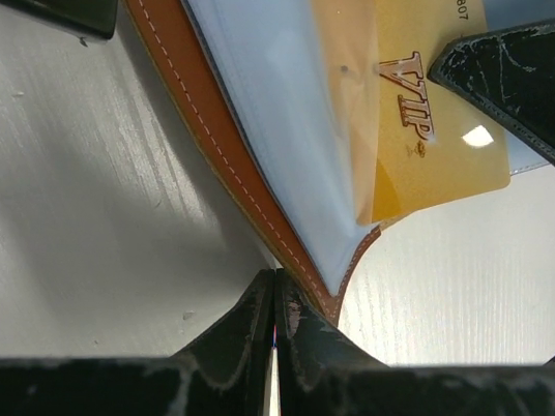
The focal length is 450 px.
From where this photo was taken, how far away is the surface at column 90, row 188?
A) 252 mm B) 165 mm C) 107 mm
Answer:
C
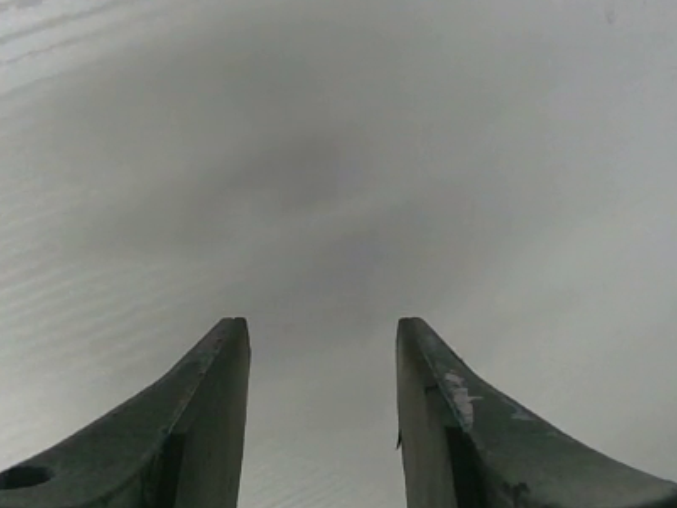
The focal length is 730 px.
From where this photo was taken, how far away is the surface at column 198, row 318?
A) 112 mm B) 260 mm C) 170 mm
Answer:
C
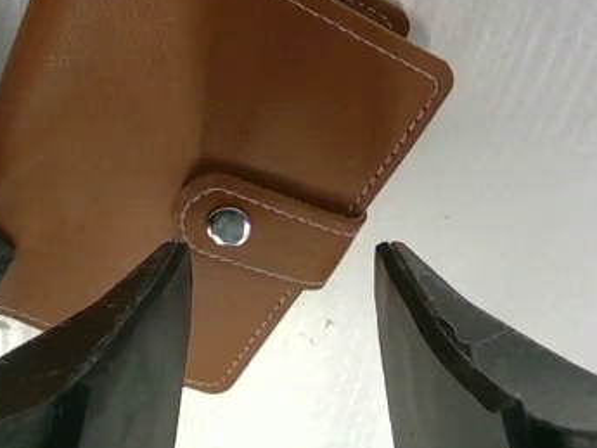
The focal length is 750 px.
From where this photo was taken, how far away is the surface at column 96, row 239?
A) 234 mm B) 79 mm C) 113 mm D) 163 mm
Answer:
D
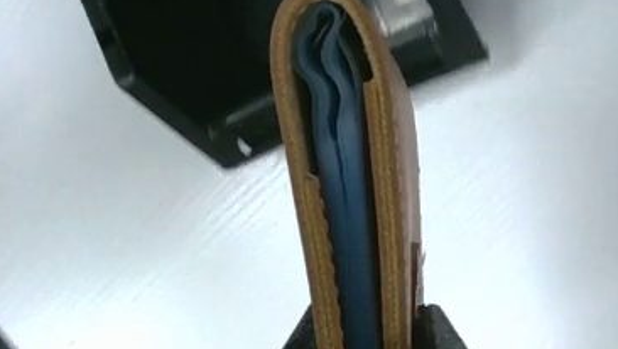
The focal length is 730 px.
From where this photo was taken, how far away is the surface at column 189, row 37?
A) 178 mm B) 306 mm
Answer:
B
